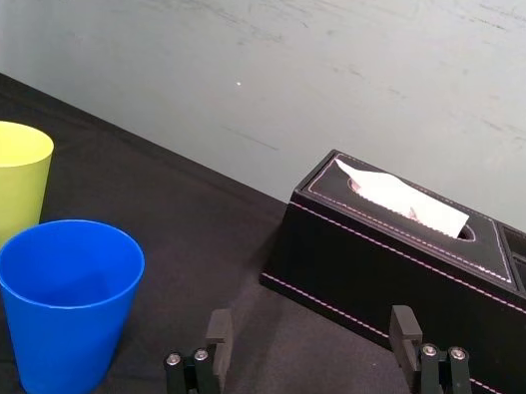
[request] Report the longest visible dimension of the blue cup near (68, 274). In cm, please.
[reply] 9.2 cm.
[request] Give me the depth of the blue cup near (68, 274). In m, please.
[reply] 0.219 m.
